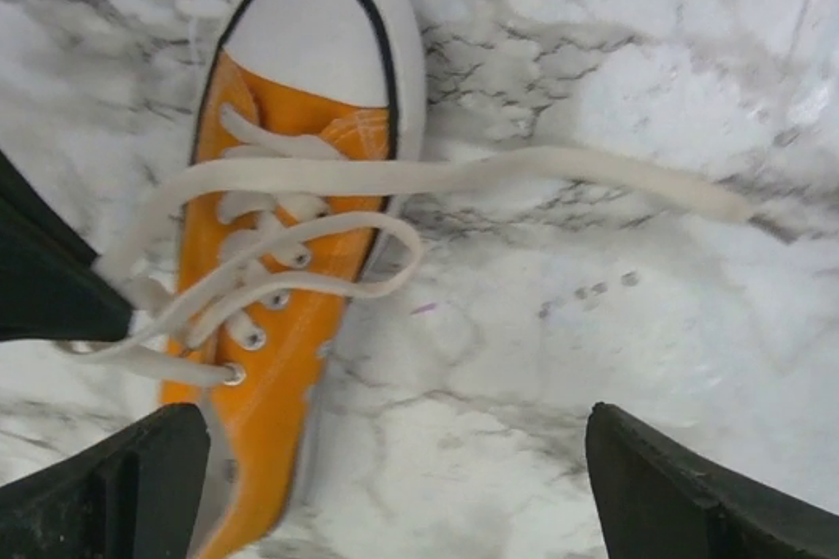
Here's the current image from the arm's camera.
How far does the hand need to go straight ahead to be even with the shoe at pixel (x=295, y=182) (cm)? No need to be exact. Number only.
10
How should I move, left or right, to get my gripper in line with the shoe at pixel (x=295, y=182)?
left
